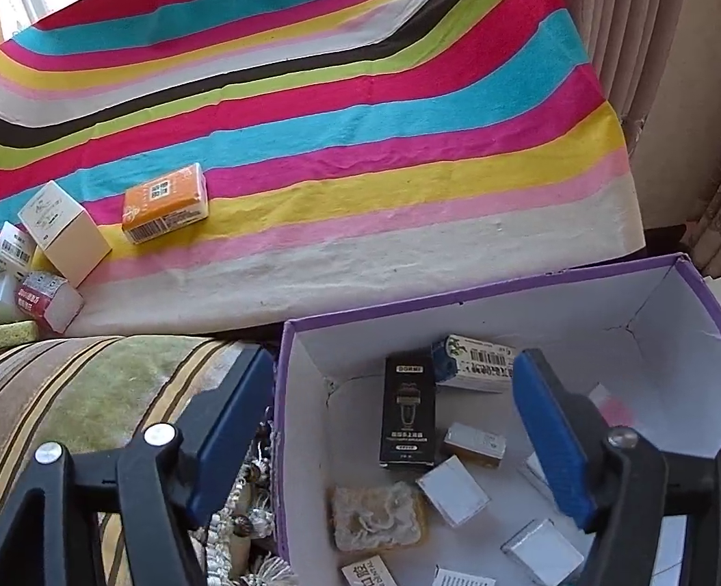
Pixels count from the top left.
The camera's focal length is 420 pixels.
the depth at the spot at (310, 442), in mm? The depth is 274 mm.
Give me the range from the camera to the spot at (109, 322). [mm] It's roughly 282 mm from the lens.
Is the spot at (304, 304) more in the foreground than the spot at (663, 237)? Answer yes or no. yes
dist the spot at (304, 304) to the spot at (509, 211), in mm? Roughly 167 mm in a straight line.
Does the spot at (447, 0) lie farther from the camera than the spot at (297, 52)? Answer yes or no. no
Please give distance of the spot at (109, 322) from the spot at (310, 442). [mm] Just about 175 mm.
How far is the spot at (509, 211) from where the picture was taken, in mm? The camera is 300 mm from the spot at (509, 211).
